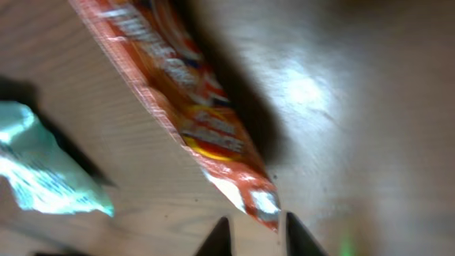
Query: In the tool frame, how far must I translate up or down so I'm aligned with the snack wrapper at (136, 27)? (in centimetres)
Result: 7.0 cm up
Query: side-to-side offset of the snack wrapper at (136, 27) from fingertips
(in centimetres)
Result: 3.9 cm left
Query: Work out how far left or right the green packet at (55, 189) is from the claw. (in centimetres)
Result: 13.9 cm left
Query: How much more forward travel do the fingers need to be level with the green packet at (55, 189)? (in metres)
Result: around 0.078 m
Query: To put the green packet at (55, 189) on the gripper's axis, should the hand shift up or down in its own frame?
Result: down
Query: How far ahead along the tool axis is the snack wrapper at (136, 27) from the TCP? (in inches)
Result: around 0.9 in
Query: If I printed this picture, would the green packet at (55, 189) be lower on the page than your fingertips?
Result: no
